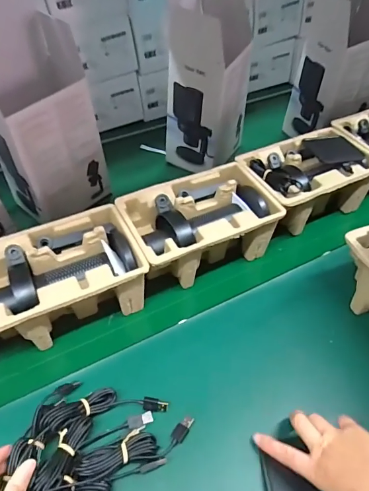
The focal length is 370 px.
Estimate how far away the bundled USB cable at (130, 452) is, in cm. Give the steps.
Opposite edges: (80, 480), (193, 419)
Actual span: about 14.5 cm
Apparent span = sqrt((193 - 80)^2 + (480 - 419)^2) = 128 px
Distance = focal length * actual span / apparent span = 370 * 14.5 / 128 = 41.9 cm
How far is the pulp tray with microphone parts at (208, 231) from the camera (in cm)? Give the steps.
Opposite edges: (147, 273), (285, 213)
Actual span: about 24.3 cm
Apparent span = sqrt((285 - 147)^2 + (273 - 213)^2) = 150 px
Distance = focal length * actual span / apparent span = 370 * 24.3 / 150 = 59.9 cm
